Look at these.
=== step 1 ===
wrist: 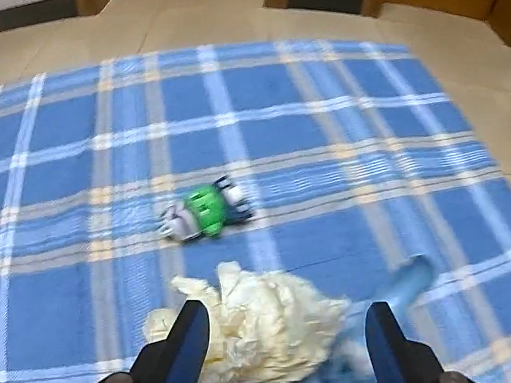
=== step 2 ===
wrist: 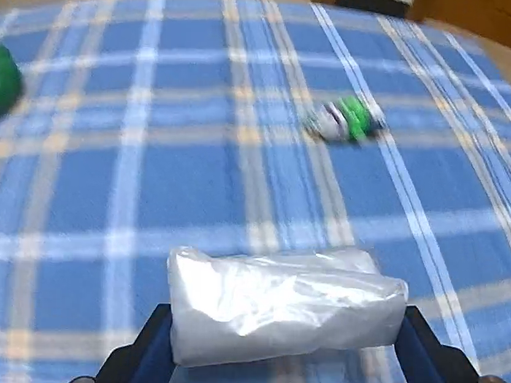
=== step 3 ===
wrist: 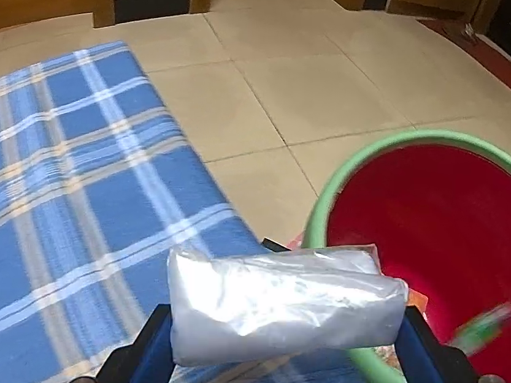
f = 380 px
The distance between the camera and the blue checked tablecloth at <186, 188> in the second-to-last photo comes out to 183 mm.
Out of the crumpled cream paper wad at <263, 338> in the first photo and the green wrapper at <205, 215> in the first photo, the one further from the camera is the green wrapper.
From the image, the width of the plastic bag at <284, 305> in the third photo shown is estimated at 32 mm.
